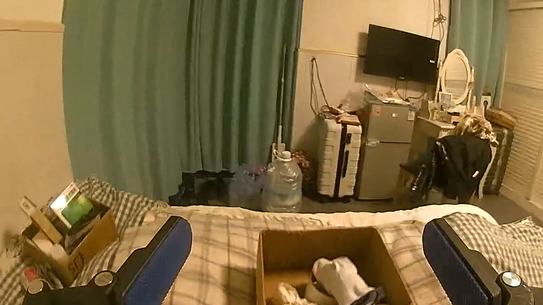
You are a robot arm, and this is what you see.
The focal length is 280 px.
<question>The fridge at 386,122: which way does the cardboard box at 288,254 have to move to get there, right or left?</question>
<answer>Right.</answer>
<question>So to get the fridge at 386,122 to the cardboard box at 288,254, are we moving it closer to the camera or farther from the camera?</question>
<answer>Closer.</answer>
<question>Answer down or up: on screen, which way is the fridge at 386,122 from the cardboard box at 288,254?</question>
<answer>Up.</answer>
